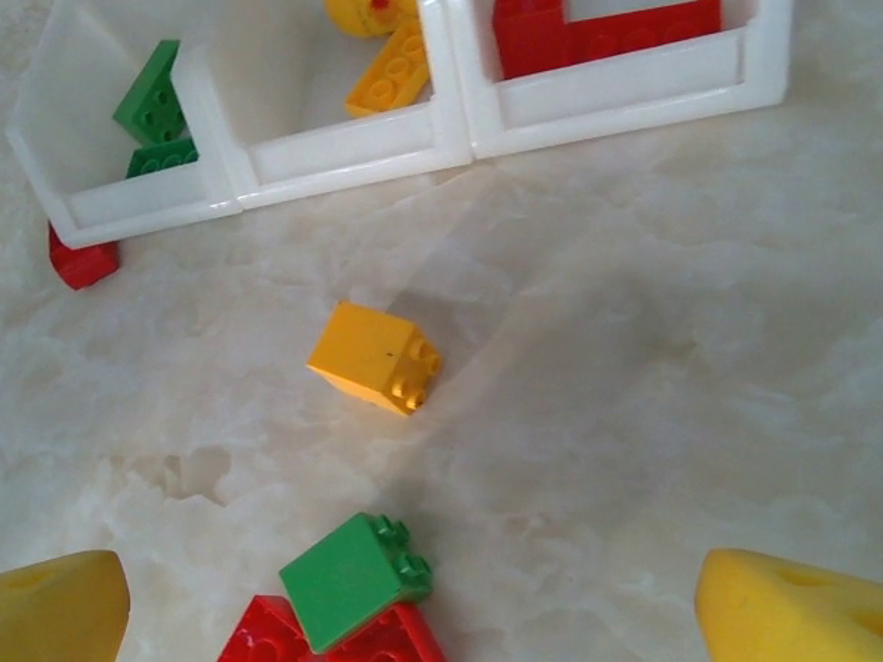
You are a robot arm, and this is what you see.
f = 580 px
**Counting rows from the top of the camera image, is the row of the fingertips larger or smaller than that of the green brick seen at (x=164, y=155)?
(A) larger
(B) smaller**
A

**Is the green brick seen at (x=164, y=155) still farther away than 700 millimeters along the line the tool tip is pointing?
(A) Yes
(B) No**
B

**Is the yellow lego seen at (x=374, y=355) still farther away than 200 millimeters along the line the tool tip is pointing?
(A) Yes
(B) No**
B

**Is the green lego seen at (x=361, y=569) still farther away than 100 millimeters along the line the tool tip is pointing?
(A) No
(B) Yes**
A

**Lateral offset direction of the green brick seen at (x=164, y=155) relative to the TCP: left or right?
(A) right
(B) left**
B

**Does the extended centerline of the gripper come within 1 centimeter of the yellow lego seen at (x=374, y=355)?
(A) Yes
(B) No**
B

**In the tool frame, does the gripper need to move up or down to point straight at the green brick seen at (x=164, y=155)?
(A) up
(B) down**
A

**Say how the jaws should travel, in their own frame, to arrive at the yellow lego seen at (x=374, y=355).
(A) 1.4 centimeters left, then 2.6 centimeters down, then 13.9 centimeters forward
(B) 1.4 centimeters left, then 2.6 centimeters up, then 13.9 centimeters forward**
A

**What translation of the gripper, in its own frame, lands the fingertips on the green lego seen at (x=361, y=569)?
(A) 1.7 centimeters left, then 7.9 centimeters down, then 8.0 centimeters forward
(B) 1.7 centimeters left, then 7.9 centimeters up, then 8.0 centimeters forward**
A

